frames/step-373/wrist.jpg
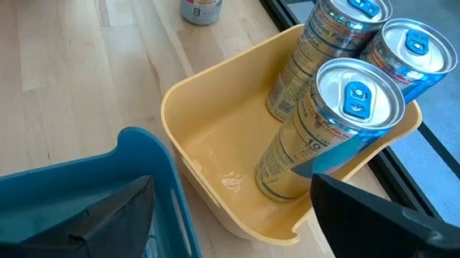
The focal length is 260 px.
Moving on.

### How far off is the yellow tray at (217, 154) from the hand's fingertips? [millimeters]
162

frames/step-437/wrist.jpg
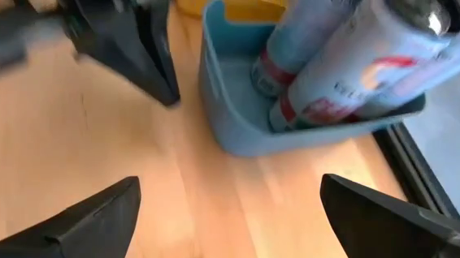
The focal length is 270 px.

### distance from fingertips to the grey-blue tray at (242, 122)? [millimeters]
102

